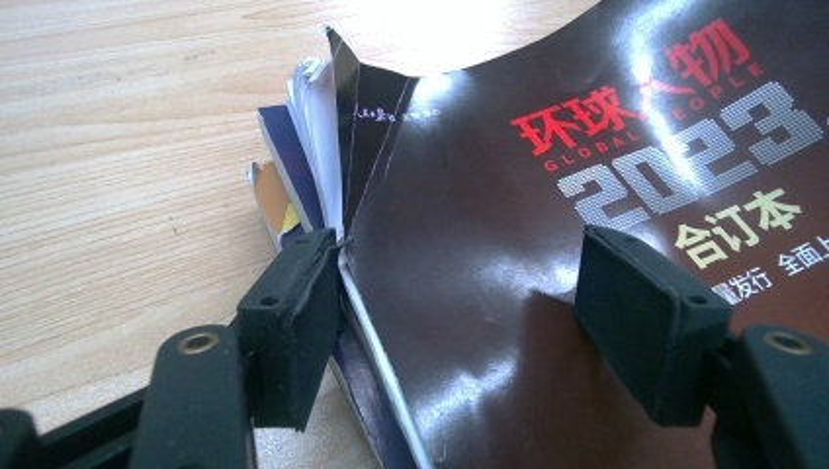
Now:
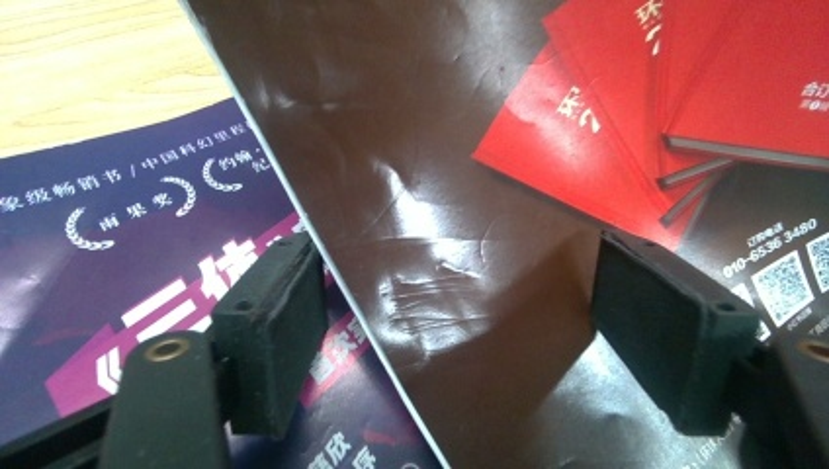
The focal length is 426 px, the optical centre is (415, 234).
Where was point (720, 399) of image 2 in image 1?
on the gripper
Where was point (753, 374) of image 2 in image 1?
on the gripper
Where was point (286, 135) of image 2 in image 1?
moved
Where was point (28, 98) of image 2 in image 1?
[297, 58]
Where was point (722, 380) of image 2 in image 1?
on the gripper
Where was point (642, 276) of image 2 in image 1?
on the gripper
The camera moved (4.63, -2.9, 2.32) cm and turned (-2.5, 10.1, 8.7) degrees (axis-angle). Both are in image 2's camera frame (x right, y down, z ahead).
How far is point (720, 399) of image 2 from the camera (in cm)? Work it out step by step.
Match in image 1: it moves with the camera, so can't triangulate
Estimated depth ~ 6.8 cm
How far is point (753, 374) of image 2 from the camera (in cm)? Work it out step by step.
Match in image 1: it moves with the camera, so can't triangulate
Estimated depth ~ 6.2 cm
